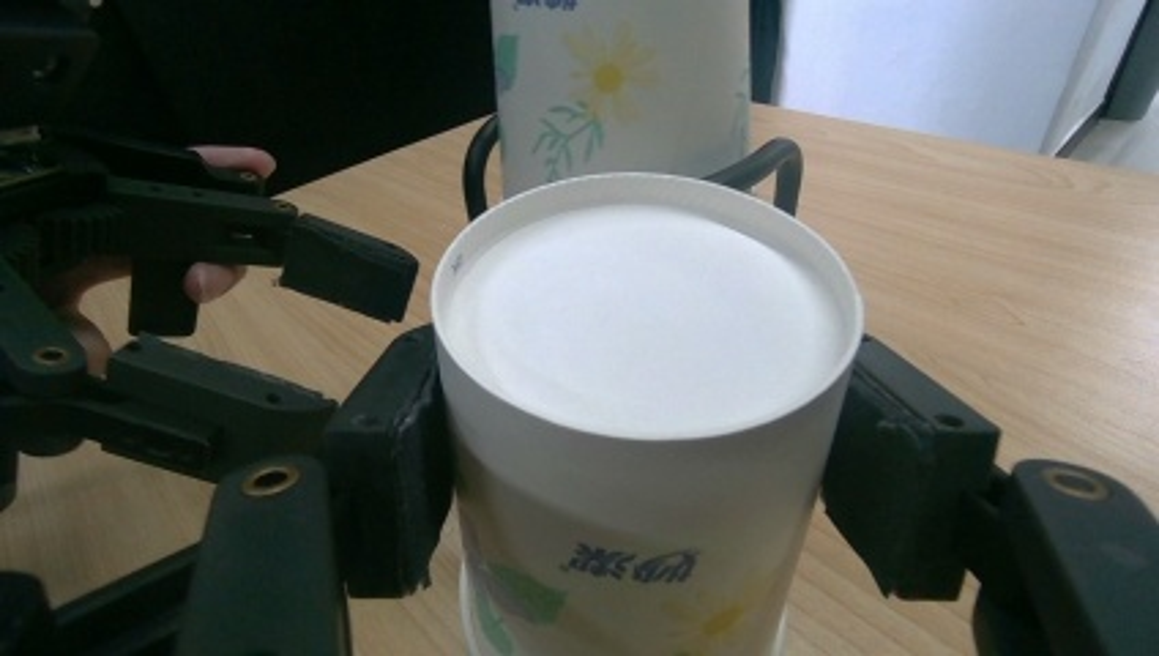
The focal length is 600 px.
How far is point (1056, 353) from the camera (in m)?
0.26
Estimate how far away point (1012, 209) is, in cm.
36.0
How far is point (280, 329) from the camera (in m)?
0.33
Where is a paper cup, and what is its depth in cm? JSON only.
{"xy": [646, 304], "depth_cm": 7.7}
